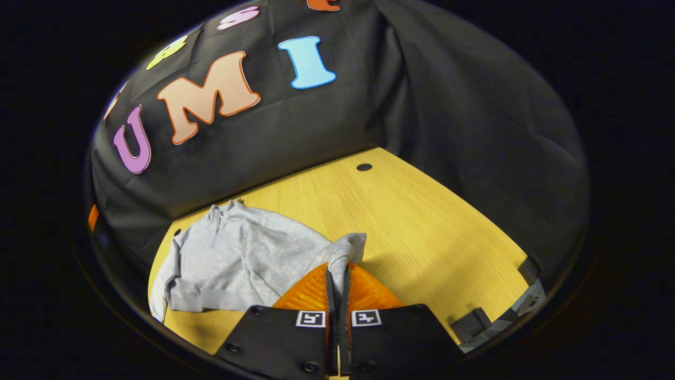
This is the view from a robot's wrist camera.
pixel (242,296) depth estimate	9.4 in.
pixel (313,127) depth estimate	22.3 in.
pixel (345,188) depth estimate	19.5 in.
pixel (454,239) depth estimate	10.4 in.
pixel (314,159) depth estimate	25.0 in.
pixel (234,121) depth estimate	18.0 in.
distance camera to pixel (193,180)	19.7 in.
